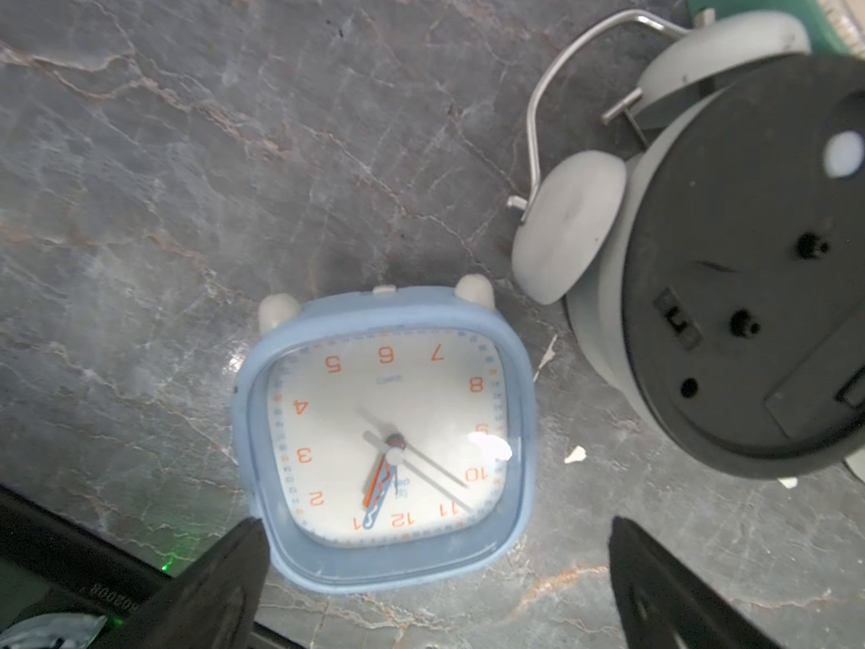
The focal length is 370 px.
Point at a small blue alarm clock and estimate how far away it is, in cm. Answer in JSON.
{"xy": [384, 417], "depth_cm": 11.3}
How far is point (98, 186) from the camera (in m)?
0.130
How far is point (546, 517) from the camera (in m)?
0.170
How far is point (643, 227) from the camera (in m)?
0.101
